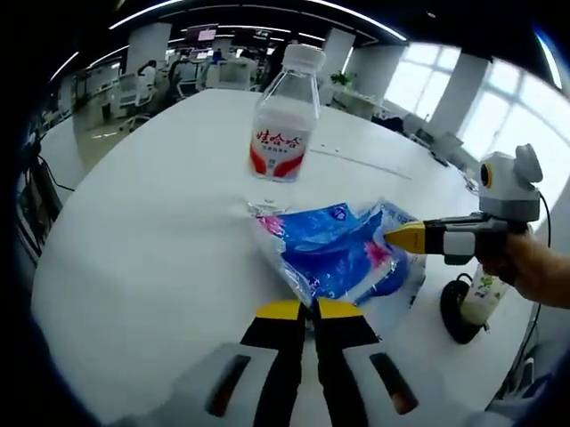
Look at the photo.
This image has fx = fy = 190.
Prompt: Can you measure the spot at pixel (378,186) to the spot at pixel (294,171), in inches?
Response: 9.7 inches

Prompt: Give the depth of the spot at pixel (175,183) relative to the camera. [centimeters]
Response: 20.9 centimeters

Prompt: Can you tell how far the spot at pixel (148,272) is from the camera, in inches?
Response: 4.9 inches

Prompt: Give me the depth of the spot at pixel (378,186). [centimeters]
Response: 34.9 centimeters

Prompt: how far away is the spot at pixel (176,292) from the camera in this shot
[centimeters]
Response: 12.6 centimeters

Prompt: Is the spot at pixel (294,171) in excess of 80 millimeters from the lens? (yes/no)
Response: yes

